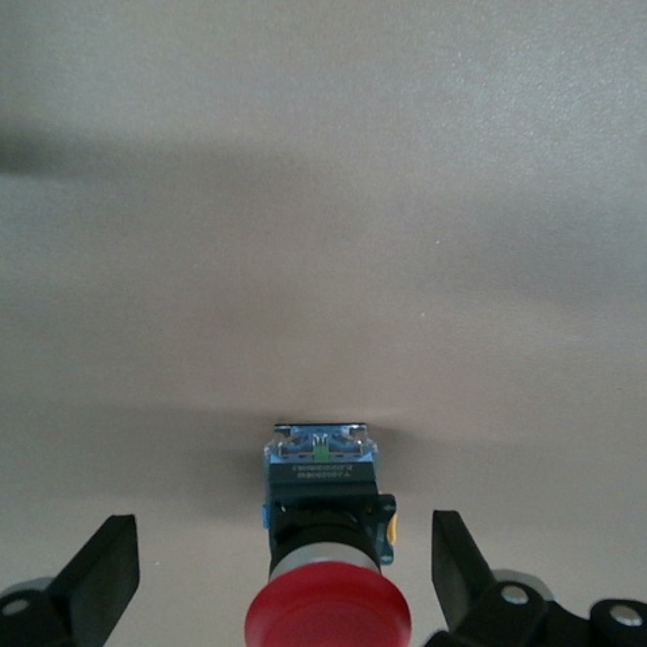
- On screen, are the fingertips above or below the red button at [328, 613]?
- above
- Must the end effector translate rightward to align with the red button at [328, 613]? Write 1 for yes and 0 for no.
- 1
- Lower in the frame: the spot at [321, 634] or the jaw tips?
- the spot at [321, 634]
